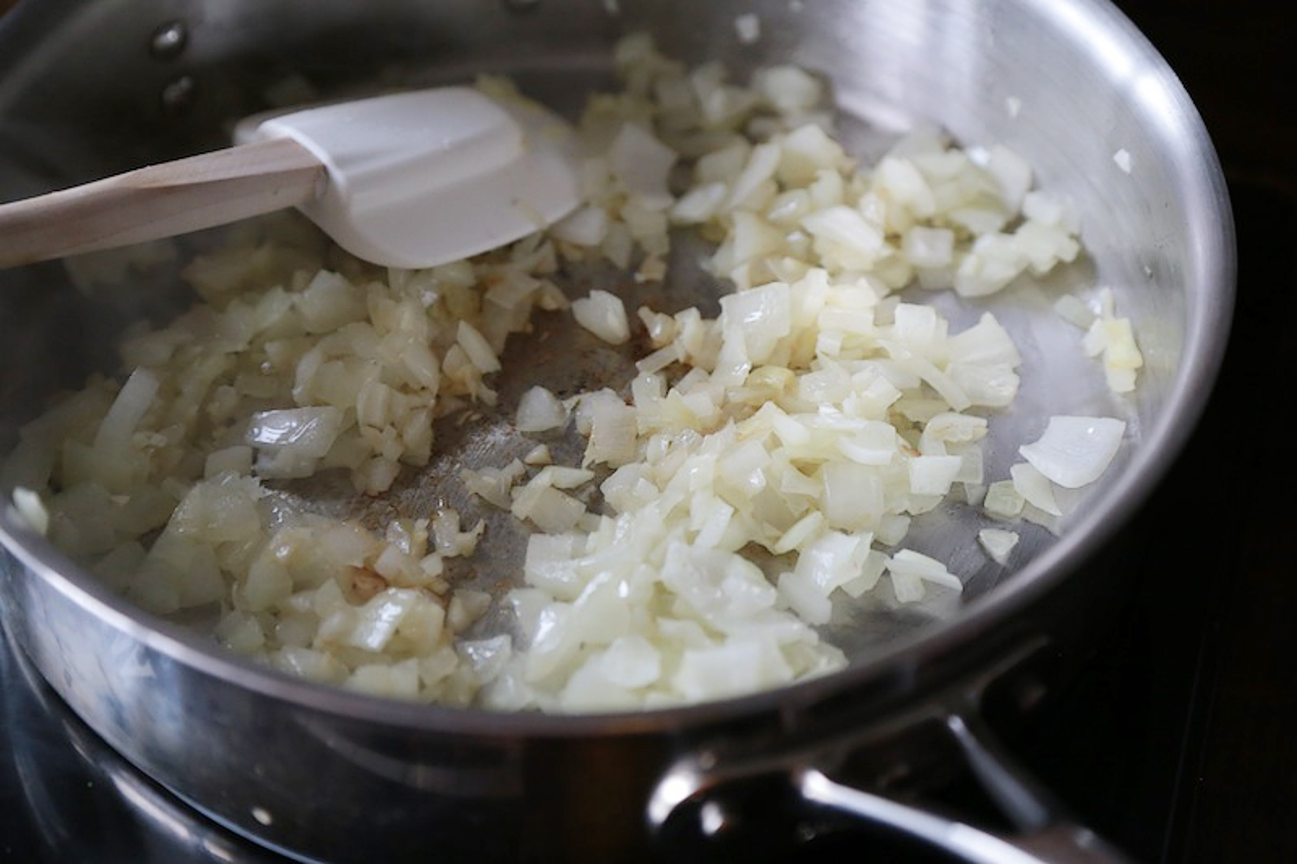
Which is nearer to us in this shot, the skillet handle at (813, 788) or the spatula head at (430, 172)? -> the skillet handle
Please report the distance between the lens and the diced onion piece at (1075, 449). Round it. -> approximately 47 cm
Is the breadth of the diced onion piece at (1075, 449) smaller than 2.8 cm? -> yes
